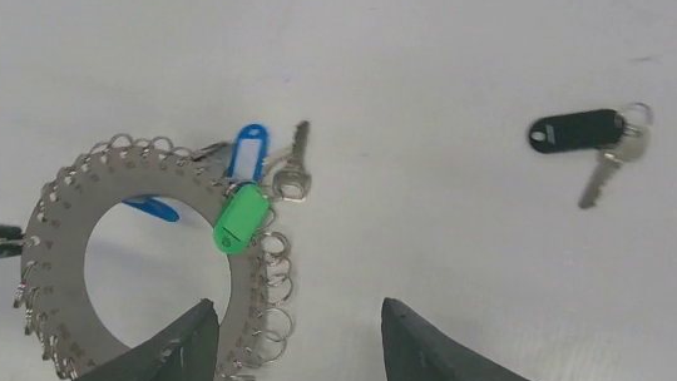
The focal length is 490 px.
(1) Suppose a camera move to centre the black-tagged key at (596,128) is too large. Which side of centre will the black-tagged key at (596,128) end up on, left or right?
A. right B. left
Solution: B.
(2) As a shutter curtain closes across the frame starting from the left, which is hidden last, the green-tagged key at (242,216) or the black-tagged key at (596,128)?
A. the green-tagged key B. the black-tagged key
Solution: B.
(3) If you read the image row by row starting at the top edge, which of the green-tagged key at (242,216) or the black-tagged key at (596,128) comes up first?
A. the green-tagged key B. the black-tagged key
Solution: B.
